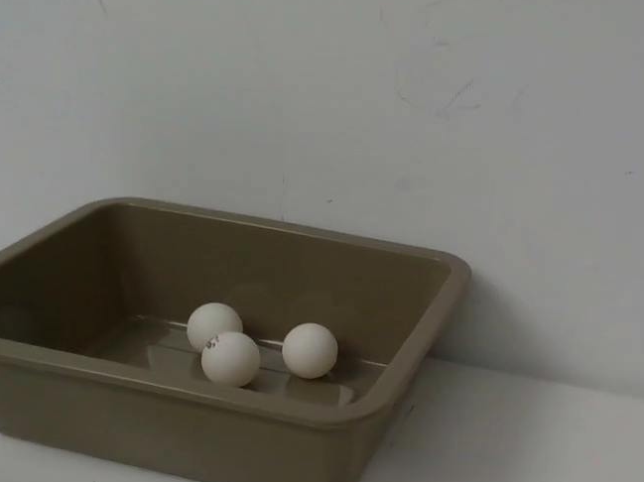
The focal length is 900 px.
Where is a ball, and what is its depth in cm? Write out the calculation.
Location: (309, 348)
Edges: (282, 351), (337, 351)
Span in pixels = 337 - 282 = 55 px
True span ~ 4.0 cm
Distance = focal length * true span / span in pixels = 900 * 4.0 / 55 = 65.5 cm
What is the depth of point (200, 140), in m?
0.679
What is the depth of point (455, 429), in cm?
62.7
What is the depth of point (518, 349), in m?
0.695
